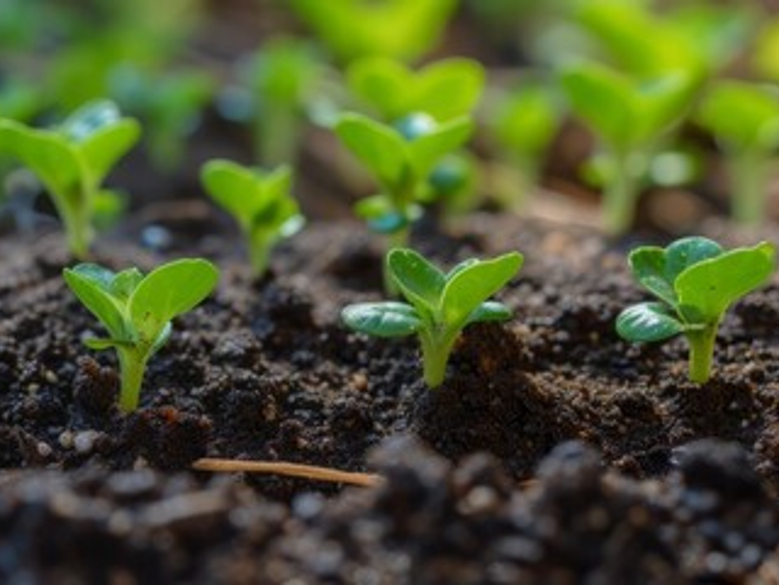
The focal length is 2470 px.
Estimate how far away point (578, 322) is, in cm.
47.6
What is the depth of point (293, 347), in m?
0.48
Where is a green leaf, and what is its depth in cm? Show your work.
Position in the image: (724, 279)
Endpoints: (680, 303), (772, 254)
Size in pixels = √((772 − 680)² + (303 − 254)²) = 104 px
Physical size ≈ 1.8 cm
Depth = focal length × physical size / size in pixels = 2470 × 1.8 / 104 = 42.8 cm
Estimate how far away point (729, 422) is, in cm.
44.3
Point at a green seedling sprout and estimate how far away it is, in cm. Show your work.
Position in the image: (436, 303)
Endpoints: (354, 330), (519, 269)
Size in pixels = √((519 − 354)² + (330 − 269)²) = 176 px
Physical size ≈ 3.0 cm
Depth = focal length × physical size / size in pixels = 2470 × 3.0 / 176 = 42.1 cm
